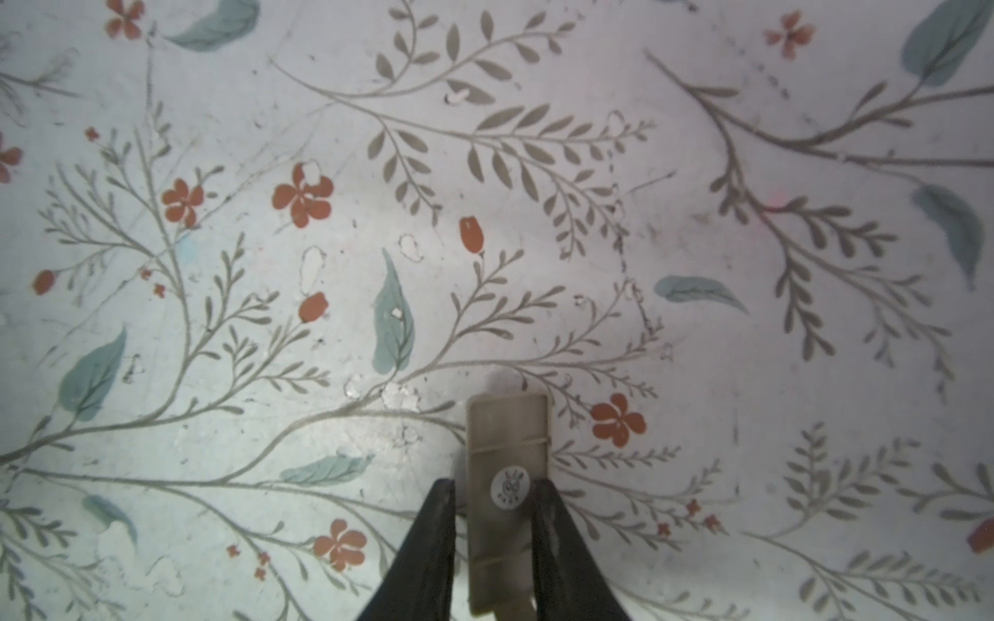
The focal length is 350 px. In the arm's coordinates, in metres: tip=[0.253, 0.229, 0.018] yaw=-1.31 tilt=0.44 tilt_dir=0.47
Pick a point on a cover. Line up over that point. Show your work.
Cover: pixel (508, 430)
Spot straight below the gripper: (489, 499)
Offset right in the image ≈ 0.006 m
Offset up in the image ≈ 0.017 m
Image right, in the arm's axes = (cos(yaw), sin(yaw)) = (cos(-1.31), sin(-1.31)) = (0.258, -0.966)
Image up, in the arm's axes = (-sin(yaw), cos(yaw)) = (0.966, 0.258)
Move = offset right * image right + offset up * image up = 0.006 * (0.258, -0.966) + 0.017 * (0.966, 0.258) = (0.018, -0.001) m
Goal = tip + move = (0.253, 0.229) + (0.018, -0.001) = (0.271, 0.228) m
Length of the move = sqrt(0.018^2 + (-0.001)^2) = 0.018 m
Lined up before moving (within 0.02 m)? 0.018 < 0.02, so yes
